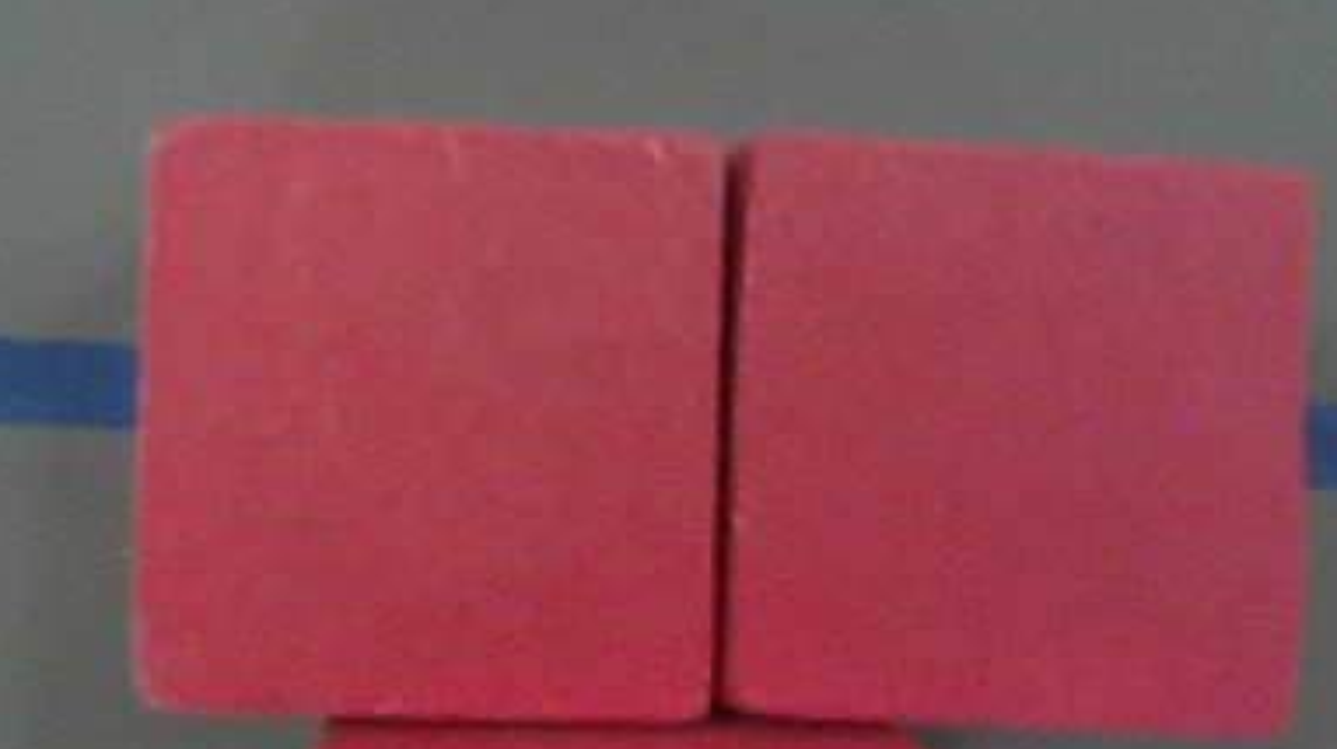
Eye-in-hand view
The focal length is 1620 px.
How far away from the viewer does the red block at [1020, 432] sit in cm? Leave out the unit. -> 14.1
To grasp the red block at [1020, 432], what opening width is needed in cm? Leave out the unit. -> 5.0
